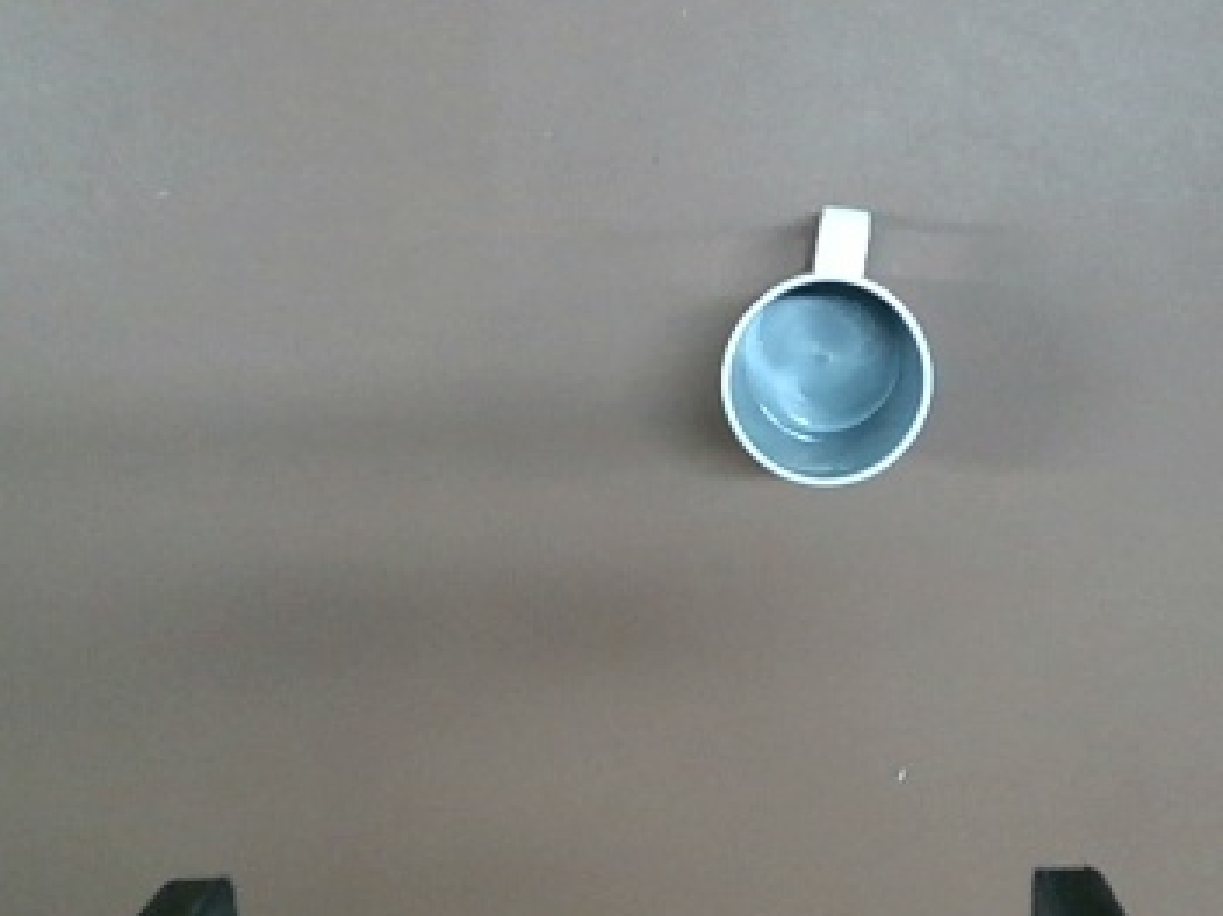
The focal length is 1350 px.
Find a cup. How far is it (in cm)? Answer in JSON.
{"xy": [827, 363], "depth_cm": 61.8}
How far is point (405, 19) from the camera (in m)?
0.608
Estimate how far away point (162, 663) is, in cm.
66.4
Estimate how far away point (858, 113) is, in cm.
60.3
